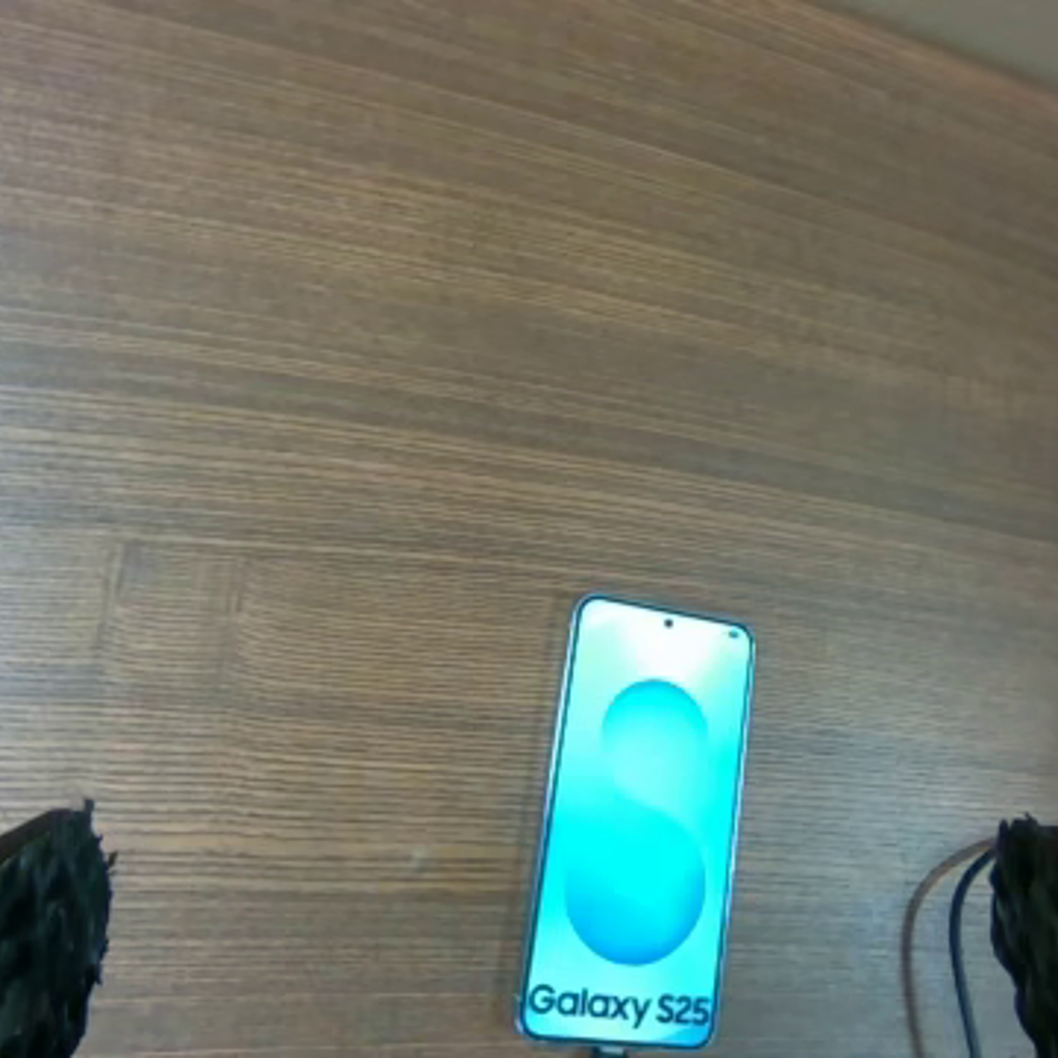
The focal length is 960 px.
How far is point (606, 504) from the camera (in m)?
0.355
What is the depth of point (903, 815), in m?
0.369
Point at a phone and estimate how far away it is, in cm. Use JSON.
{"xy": [621, 983], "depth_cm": 31.4}
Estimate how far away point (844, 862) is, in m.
0.358
